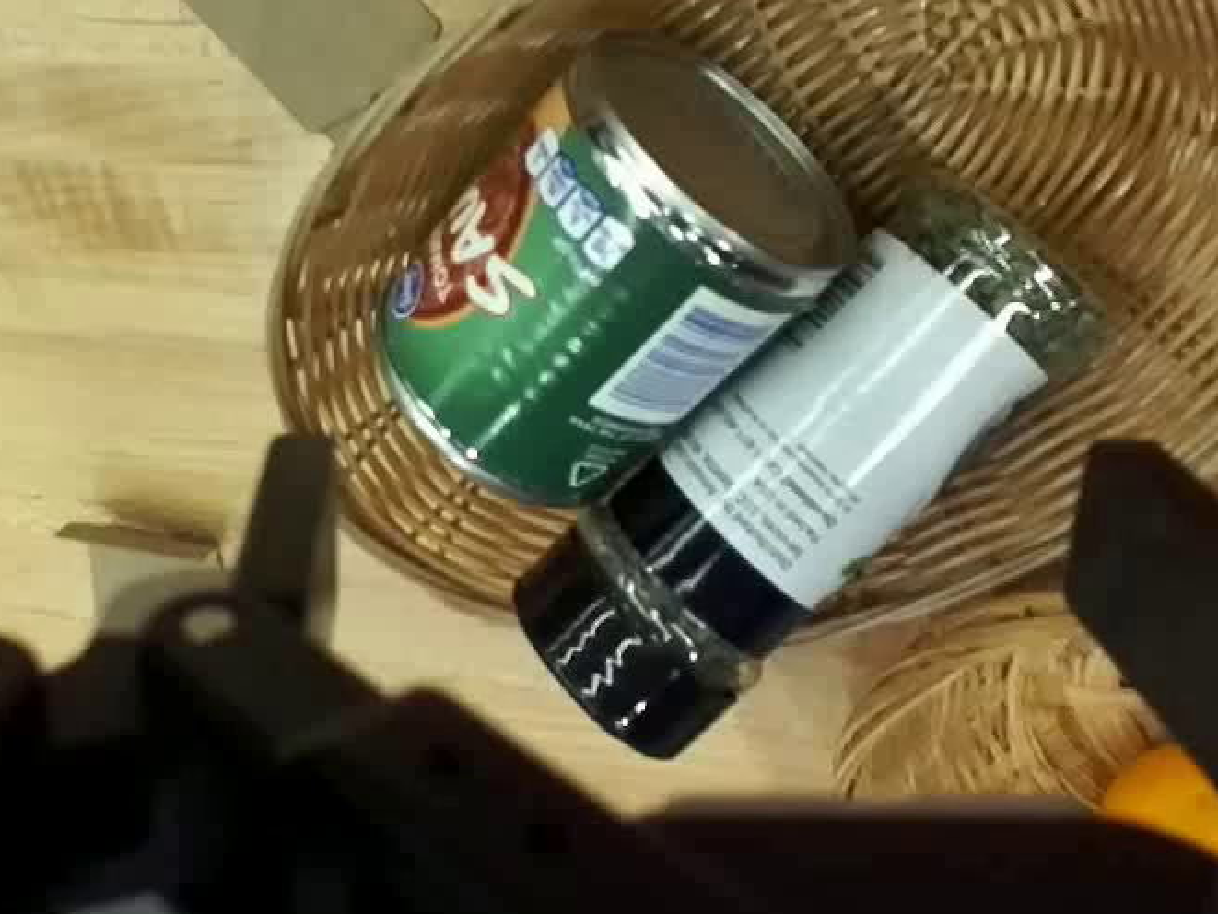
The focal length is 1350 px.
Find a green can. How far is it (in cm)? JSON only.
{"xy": [570, 321], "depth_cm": 24.9}
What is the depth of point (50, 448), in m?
0.41
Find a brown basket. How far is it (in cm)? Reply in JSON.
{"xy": [1141, 24], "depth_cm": 25.8}
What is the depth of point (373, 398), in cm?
31.5
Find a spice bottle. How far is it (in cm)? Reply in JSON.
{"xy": [846, 421], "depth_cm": 25.8}
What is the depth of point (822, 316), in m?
0.27
